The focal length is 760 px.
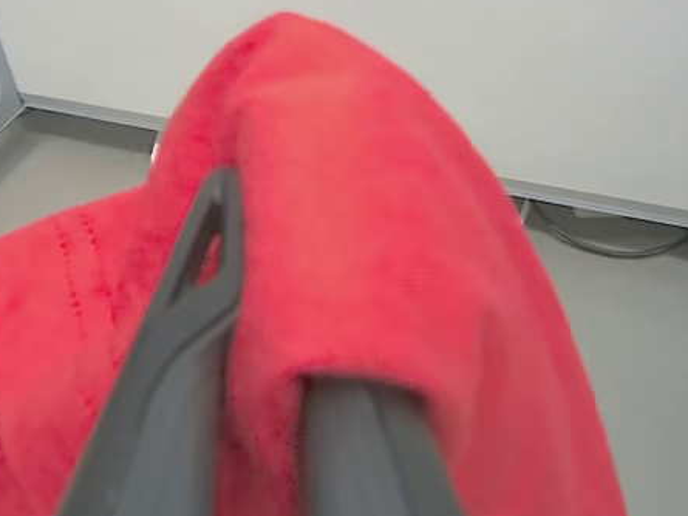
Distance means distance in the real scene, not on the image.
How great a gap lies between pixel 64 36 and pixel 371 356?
0.806 meters

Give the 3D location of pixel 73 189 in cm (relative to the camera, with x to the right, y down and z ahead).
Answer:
(-31.4, -7.8, 85.1)

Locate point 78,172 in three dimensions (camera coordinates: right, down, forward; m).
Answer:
(-0.318, -0.100, 0.873)

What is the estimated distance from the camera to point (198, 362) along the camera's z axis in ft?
0.225

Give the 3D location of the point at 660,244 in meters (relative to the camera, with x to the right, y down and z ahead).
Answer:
(0.309, -0.015, 0.779)

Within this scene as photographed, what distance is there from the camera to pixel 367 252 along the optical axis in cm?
7.1

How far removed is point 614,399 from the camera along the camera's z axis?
670mm

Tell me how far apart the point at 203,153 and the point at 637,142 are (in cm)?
63.1

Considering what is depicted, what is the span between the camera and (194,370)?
0.068m

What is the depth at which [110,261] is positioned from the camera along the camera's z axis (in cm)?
11.1

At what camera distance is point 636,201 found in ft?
2.329

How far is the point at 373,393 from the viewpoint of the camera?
0.067m

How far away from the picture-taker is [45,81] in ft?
2.721

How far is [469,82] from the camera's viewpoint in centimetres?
66.6
